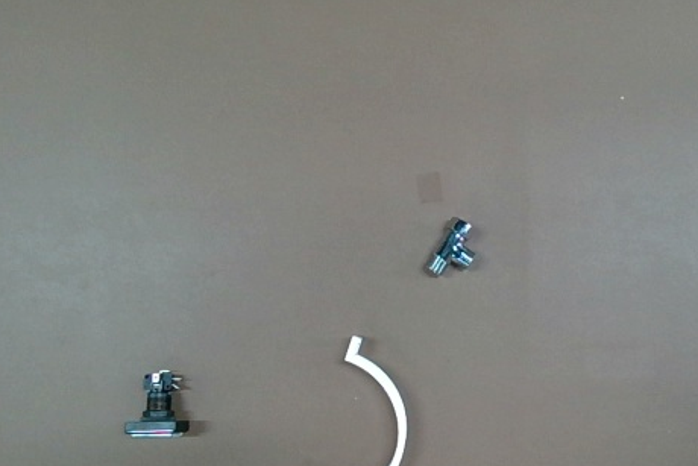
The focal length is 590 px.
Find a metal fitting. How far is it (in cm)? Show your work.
Pixel: (158, 422)
Opposite edges: (157, 372), (157, 436)
Size in the image = 436 - 372 = 64 px
True size ≈ 6.2 cm
Distance = focal length · true size / size in the image = 590 · 6.2 / 64 = 57.2 cm
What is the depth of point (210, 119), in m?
0.588
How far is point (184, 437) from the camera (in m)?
0.592
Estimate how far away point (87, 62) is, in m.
0.587
